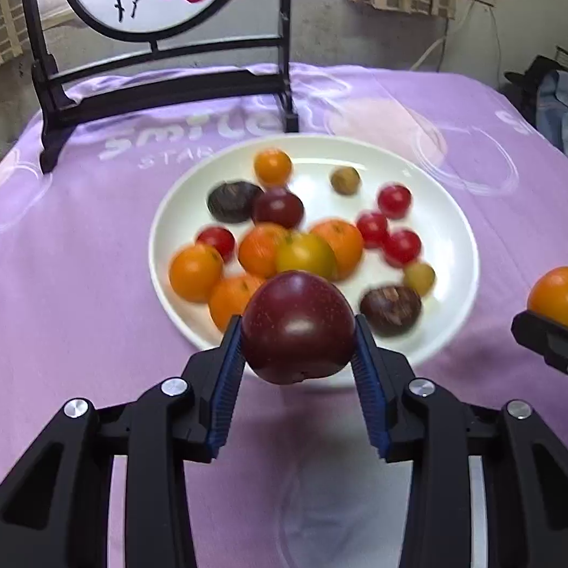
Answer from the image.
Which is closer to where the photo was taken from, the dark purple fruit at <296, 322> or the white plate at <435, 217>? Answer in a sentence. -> The dark purple fruit is the nearer one.
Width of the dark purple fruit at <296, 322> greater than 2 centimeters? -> yes
